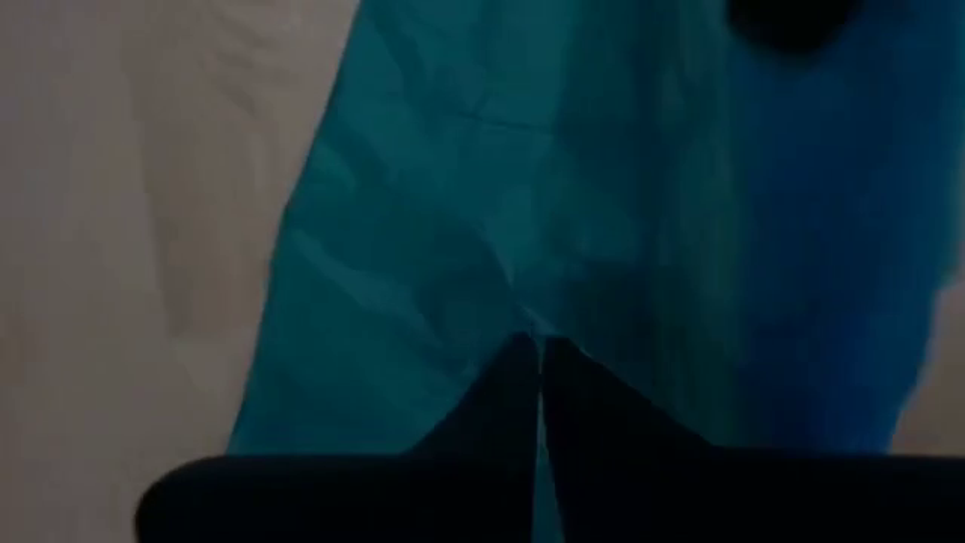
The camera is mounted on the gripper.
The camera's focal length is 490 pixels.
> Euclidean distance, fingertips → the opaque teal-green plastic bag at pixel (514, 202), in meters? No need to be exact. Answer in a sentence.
The separation between the fingertips and the opaque teal-green plastic bag at pixel (514, 202) measures 0.05 m.
